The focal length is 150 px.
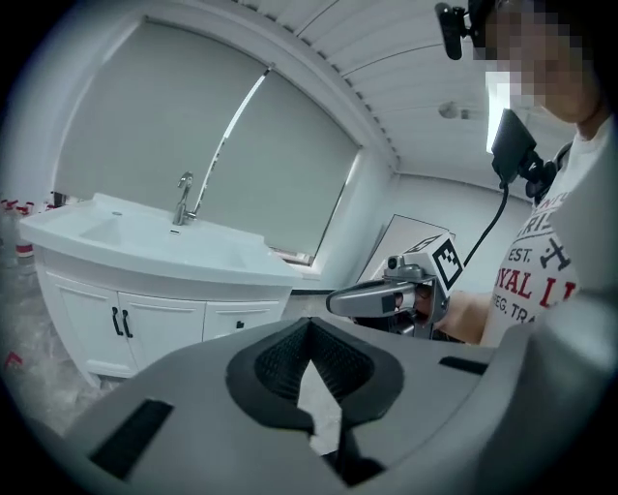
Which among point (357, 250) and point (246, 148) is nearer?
point (246, 148)

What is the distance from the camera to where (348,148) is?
211.8 cm

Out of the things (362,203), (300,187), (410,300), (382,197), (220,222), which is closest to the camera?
(410,300)

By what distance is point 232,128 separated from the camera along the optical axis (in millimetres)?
1178

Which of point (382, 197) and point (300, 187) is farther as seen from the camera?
point (382, 197)

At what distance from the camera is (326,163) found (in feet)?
6.541

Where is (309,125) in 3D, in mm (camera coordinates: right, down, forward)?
(12, -1620, 1615)

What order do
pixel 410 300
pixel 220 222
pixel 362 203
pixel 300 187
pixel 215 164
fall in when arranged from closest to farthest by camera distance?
pixel 410 300 → pixel 215 164 → pixel 220 222 → pixel 300 187 → pixel 362 203

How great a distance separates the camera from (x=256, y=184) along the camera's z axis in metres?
1.582

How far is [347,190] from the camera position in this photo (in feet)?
7.579

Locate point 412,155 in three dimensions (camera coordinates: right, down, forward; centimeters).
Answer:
(196.0, -175.2, 216.7)

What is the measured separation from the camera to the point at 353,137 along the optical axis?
2.032 m

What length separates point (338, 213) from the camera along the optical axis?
7.732 feet

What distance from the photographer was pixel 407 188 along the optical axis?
252.8 centimetres

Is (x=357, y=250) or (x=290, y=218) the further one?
(x=357, y=250)

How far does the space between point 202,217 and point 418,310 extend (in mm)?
1812

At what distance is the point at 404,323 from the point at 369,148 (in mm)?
2774

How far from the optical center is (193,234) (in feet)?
2.018

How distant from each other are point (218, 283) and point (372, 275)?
2203 millimetres

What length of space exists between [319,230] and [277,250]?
0.776 metres

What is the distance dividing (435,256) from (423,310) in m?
0.068

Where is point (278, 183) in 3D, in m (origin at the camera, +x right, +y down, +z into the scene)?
(-0.386, -0.799, 1.724)

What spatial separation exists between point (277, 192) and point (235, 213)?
574mm
